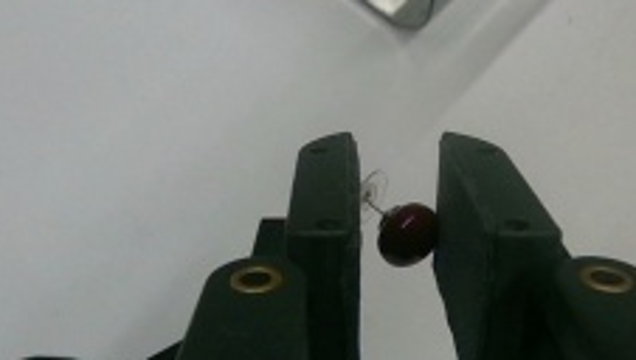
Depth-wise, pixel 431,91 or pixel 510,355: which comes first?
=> pixel 510,355
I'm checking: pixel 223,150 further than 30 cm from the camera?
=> no
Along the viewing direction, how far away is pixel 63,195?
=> 20.3 cm
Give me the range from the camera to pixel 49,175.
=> 20.6 cm
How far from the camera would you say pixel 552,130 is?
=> 20.2 cm
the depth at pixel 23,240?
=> 19.8 cm
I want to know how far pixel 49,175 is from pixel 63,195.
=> 0.9 cm
